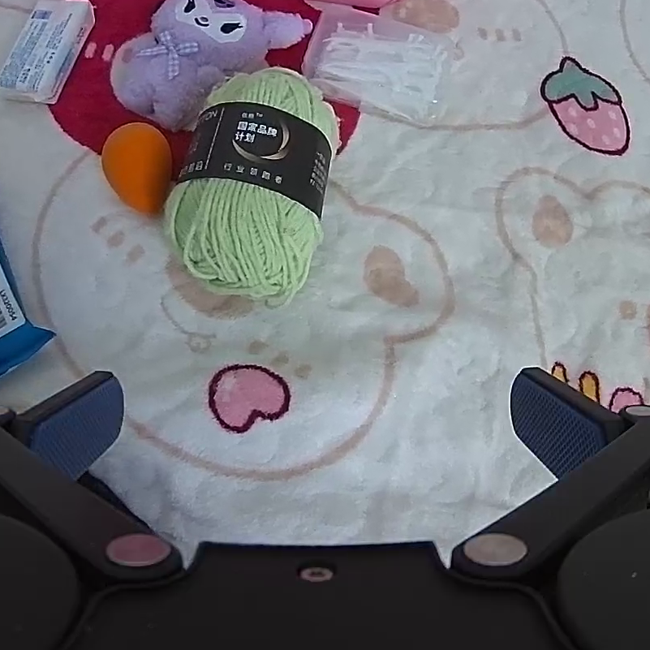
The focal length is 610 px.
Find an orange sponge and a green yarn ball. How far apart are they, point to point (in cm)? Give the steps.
Orange sponge: pixel (138, 165), depth: about 31.0 cm
Green yarn ball: pixel (251, 195), depth: about 26.6 cm
Difference in the image plane: about 6.9 cm
Depth difference = 31.0 - 26.6 = 4.4 cm
Total distance = sqrt(difference in the image plane^2 + depth difference^2) = sqrt(6.9^2 + 4.4^2) = 8.2 cm
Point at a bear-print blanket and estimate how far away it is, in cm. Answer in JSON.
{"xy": [564, 245], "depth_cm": 33.4}
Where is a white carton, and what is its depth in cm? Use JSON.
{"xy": [48, 48], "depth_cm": 35.3}
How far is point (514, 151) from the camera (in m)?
0.364
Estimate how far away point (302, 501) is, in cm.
25.9
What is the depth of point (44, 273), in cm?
30.6
